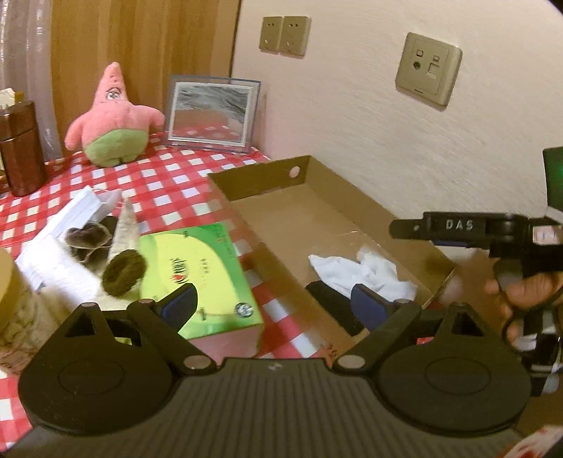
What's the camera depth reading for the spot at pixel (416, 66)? The depth of the spot at pixel (416, 66) is 26.9cm.
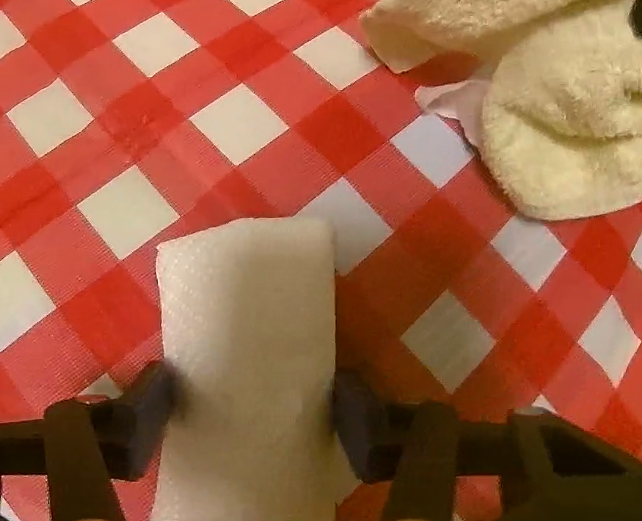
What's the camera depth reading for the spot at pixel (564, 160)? The depth of the spot at pixel (564, 160) is 18.8cm.
